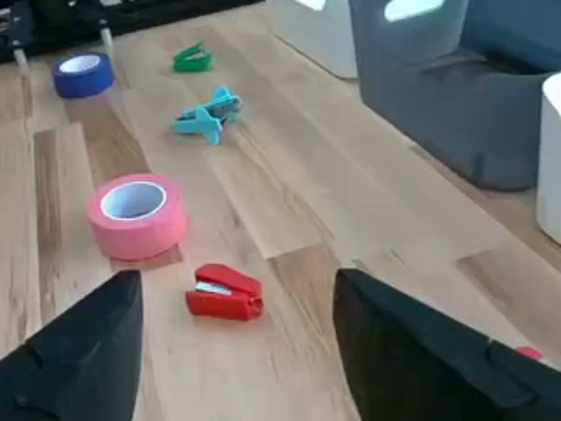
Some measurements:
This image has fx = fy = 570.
Operator: what depth is the point at (107,89) at
(Unit: mm)
Robot: 553
Operator: Say the depth of the point at (34,355). (Unit: mm)
Robot: 67
Operator: Work out how far the point at (37,18) is from the camera's viewpoint. (Unit: mm)
Robot: 638
Operator: depth from camera for the point at (345,170)
(Unit: mm)
Robot: 404
Operator: What's the front-to-back distance from the point at (149,210) to the point at (51,145), relative to the camera in mm?
Robot: 111
Operator: Please report the distance between the lens and the point at (138,207). (Unit: mm)
Robot: 358
Operator: Measure the straight-line distance from the point at (51,145) to the point at (345,170). (Unit: mm)
Robot: 252
Operator: Tell me how far it is between the point at (34,355) and the point at (138,207). (Unit: mm)
Robot: 298
